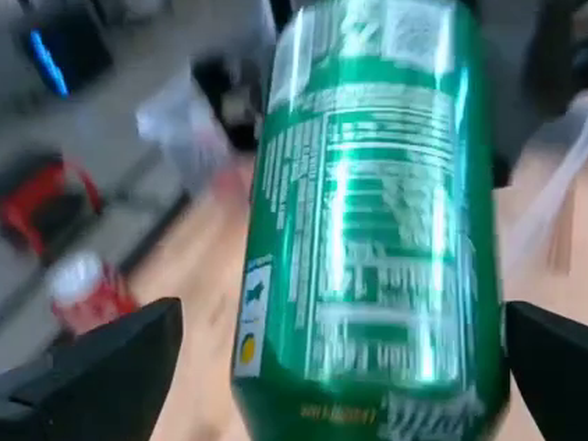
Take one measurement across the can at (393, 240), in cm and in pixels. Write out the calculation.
Real size ≈ 5.5 cm
Edge pixels: (248, 240), (496, 240)
Size in pixels = 496 − 248 = 248 px
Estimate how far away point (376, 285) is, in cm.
8.7
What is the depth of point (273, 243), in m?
0.10
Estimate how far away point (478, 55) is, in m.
0.11
